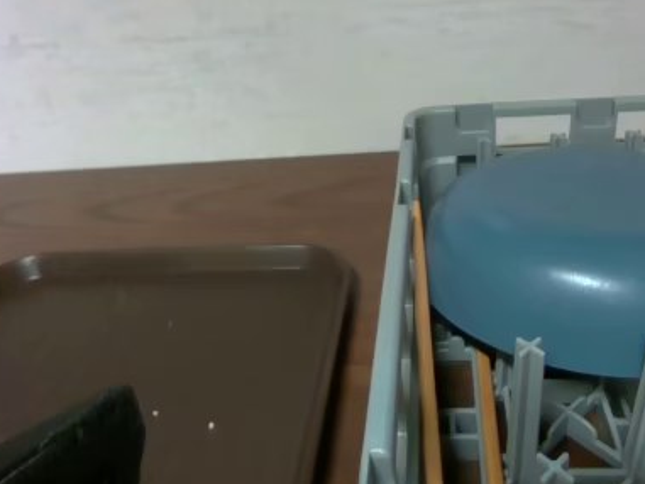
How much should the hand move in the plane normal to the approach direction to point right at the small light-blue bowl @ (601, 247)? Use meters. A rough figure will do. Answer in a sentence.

To line the gripper up with the small light-blue bowl @ (601, 247) in its own frame, it should move 0.09 meters right and 0.04 meters down.

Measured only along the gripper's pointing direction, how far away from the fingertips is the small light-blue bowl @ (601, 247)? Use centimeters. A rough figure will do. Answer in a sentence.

Measured along the approach axis, the fingertips are short of the small light-blue bowl @ (601, 247) by 15 centimeters.

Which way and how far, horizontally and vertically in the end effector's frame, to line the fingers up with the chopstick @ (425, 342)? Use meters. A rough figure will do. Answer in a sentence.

The sideways and vertical offset from the gripper's axis to the chopstick @ (425, 342) is 0.01 meters right and 0.09 meters down.

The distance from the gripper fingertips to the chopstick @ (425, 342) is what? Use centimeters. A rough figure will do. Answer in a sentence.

Right now, the chopstick @ (425, 342) is 17 centimeters from the gripper tips.

